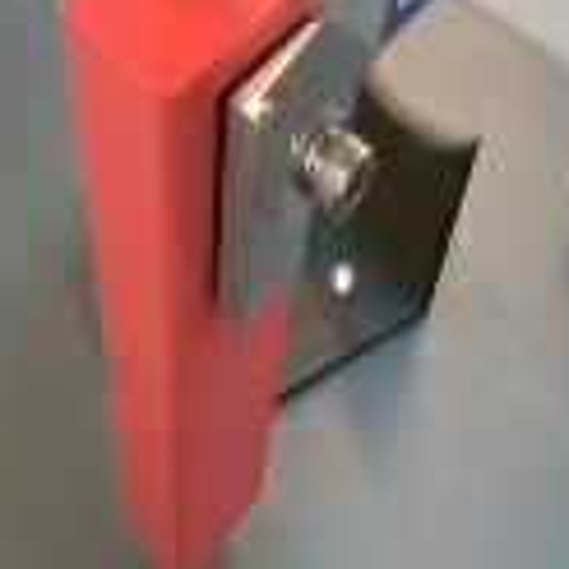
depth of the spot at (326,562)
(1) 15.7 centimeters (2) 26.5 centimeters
2
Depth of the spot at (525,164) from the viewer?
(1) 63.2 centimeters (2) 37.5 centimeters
2
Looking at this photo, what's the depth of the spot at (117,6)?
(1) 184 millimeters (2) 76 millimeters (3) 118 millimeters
3
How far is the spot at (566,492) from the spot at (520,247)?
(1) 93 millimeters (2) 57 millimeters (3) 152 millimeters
1
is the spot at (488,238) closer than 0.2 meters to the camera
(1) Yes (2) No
2
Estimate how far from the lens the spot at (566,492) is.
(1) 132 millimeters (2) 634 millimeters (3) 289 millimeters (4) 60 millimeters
3
